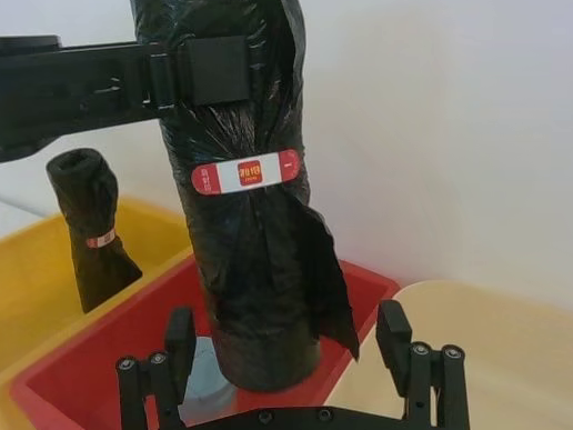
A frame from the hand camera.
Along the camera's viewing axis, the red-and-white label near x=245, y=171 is 6 inches out.
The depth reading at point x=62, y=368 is 11 inches.
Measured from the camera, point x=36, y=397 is 10 inches away.
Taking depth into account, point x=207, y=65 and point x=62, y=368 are 10 inches apart.
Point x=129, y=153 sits 19 inches from the camera.
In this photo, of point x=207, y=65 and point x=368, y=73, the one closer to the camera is point x=207, y=65.
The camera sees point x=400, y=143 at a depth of 14 inches.
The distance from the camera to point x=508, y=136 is 12 inches.
